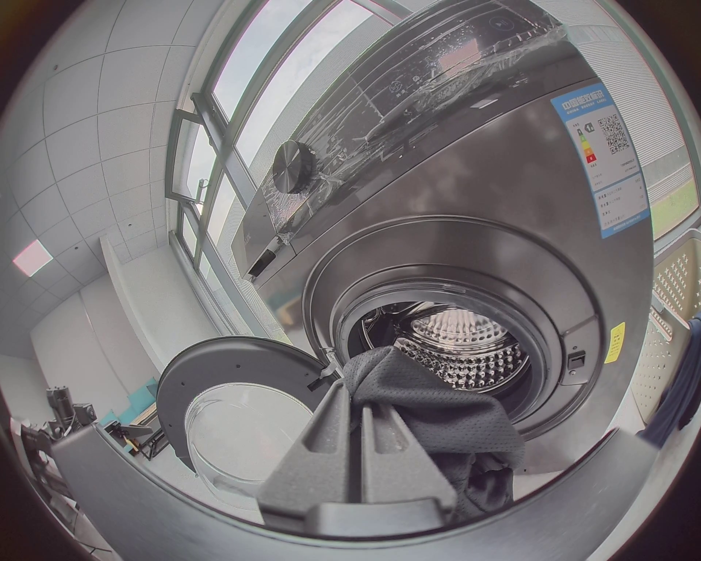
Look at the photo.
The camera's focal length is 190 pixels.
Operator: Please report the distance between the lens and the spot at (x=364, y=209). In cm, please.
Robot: 17.6 centimeters
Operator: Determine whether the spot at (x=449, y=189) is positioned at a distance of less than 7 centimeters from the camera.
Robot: Nope
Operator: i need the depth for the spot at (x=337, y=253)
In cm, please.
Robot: 22.6 centimeters
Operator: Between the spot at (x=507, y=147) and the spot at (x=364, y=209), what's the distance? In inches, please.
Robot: 5.1 inches
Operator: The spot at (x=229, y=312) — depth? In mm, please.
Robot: 2962 millimeters
